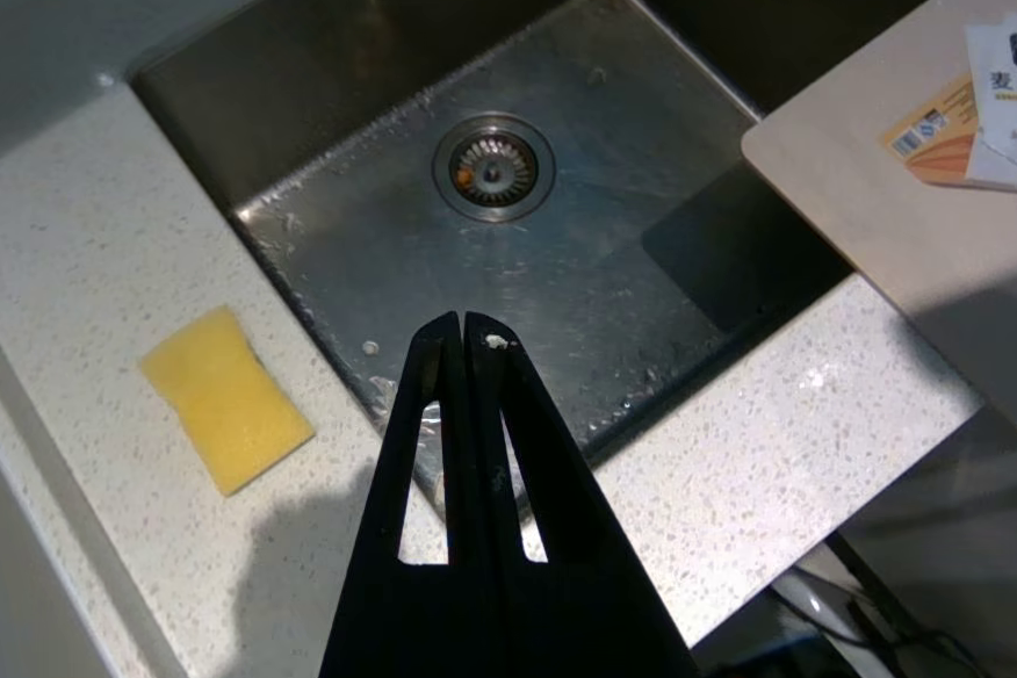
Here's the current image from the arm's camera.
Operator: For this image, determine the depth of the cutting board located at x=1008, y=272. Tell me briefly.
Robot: The cutting board located at x=1008, y=272 appears at a camera distance of 44.3 cm.
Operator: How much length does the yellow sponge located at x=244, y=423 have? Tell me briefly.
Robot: The length of the yellow sponge located at x=244, y=423 is about 9.5 cm.
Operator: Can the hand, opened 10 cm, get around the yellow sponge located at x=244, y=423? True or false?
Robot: True.
